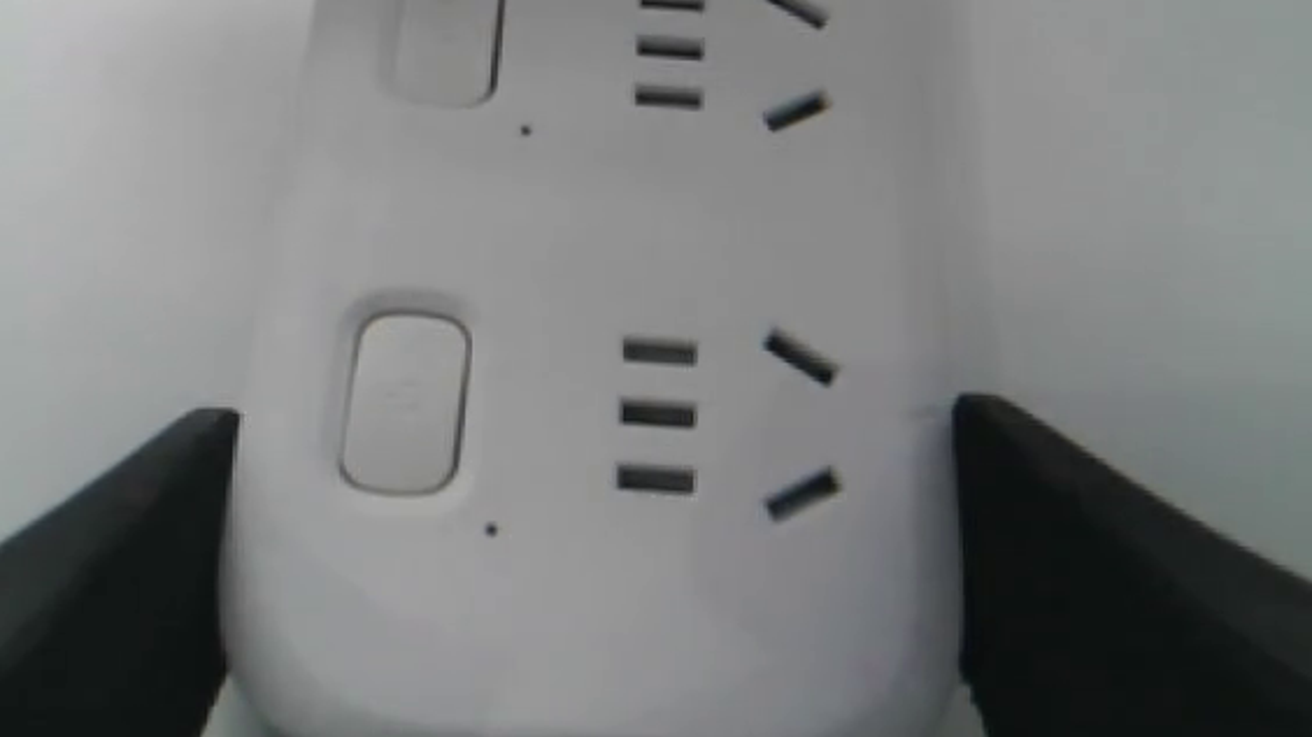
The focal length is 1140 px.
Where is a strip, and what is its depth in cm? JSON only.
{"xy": [587, 605], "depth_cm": 9.9}
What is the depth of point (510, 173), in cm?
11.4
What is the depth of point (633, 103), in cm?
11.8
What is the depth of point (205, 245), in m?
0.15
